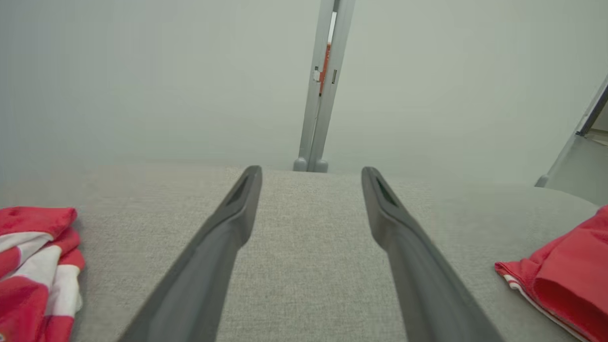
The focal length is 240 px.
Prompt: Does the camera see pixel (x=135, y=13) at a greater distance than pixel (x=456, y=89)? Format: JSON
Response: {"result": false}

Prompt: Figure out whether pixel (x=112, y=197) or the grey post near (x=324, y=80) is nearer the camera. Format: JSON
Response: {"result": "pixel (x=112, y=197)"}

Prompt: From the camera, how far is pixel (x=421, y=65), in inches? A rough figure will do. Format: JSON
Response: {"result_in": 25}

Prompt: what depth is pixel (x=481, y=290) at
(Unit: inches) A rough figure will do. Format: JSON
Response: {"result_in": 9}

